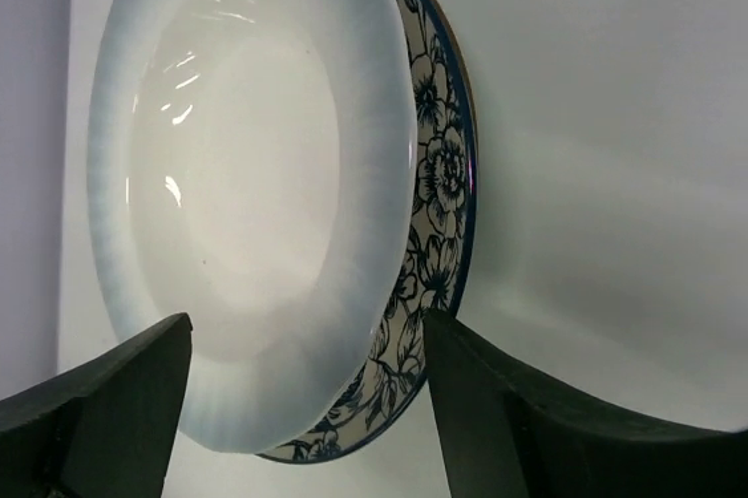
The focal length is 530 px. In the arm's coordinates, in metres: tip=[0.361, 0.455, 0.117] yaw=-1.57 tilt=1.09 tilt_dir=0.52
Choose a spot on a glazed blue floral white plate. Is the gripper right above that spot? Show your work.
Glazed blue floral white plate: pixel (436, 173)
Where the gripper would land: (318, 323)
Error right in the picture ≈ 0.022 m
Error up in the picture ≈ 0.044 m
Picture right, in the arm's axes = (cos(yaw), sin(yaw)) = (cos(-1.57), sin(-1.57)) = (0.001, -1.000)
Picture up, in the arm's axes = (-sin(yaw), cos(yaw)) = (1.000, 0.001)
Move = error right · picture right + error up · picture up = 0.022 · (0.001, -1.000) + 0.044 · (1.000, 0.001) = (0.044, -0.022) m
Target = tip + move = (0.361, 0.455) + (0.044, -0.022) = (0.405, 0.433) m
Length of the move = √(0.044² + (-0.022)²) = 0.049 m
Lined up (within 0.02 m)? 0.049 ≥ 0.02, so no
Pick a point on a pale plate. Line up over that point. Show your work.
Pale plate: pixel (243, 189)
Where the gripper would land: (318, 323)
Error right in the picture ≈ -0.082 m
Error up in the picture ≈ 0.051 m
Picture right, in the arm's axes = (cos(yaw), sin(yaw)) = (cos(-1.57), sin(-1.57)) = (0.001, -1.000)
Picture up, in the arm's axes = (-sin(yaw), cos(yaw)) = (1.000, 0.001)
Move = error right · picture right + error up · picture up = -0.082 · (0.001, -1.000) + 0.051 · (1.000, 0.001) = (0.051, 0.082) m
Target = tip + move = (0.361, 0.455) + (0.051, 0.082) = (0.412, 0.537) m
Length of the move = √(0.051² + 0.082²) = 0.097 m
Lined up before the move (within 0.02 m)? 0.097 ≥ 0.02, so no
